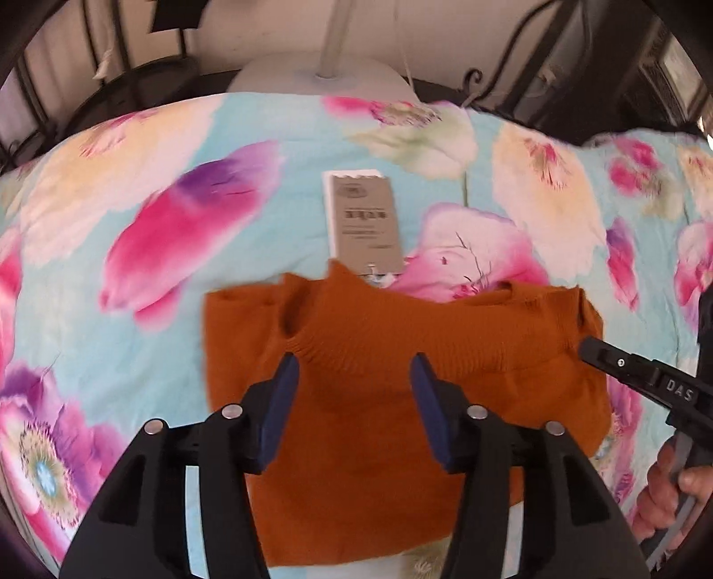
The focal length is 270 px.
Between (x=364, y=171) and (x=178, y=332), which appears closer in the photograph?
(x=178, y=332)

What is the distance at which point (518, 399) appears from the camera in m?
0.158

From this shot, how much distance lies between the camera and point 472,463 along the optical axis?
0.062 meters

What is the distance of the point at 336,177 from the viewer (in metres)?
0.197

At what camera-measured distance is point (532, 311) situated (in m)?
0.182

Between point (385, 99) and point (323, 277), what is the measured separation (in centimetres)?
38.9

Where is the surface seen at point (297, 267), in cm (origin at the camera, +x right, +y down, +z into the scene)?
(-3.6, -1.6, 17.3)

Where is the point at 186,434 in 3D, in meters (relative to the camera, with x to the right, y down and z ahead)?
(-0.055, 0.047, 0.069)

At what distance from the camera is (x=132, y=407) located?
0.395ft

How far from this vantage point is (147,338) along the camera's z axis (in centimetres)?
13.8

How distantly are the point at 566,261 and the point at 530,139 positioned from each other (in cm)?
16.2

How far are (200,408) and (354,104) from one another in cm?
28.7

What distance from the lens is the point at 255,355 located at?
0.474ft

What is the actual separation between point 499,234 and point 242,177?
22.0 centimetres

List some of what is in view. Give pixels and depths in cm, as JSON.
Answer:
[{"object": "grey paper tag", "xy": [362, 218], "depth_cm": 19.2}, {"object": "floral bedspread", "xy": [133, 178], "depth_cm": 16.1}, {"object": "small rust-orange knit sweater", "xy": [383, 356], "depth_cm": 14.9}]

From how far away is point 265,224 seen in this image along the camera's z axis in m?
0.177

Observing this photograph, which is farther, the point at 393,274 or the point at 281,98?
the point at 281,98

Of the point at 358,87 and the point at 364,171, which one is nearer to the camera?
the point at 364,171
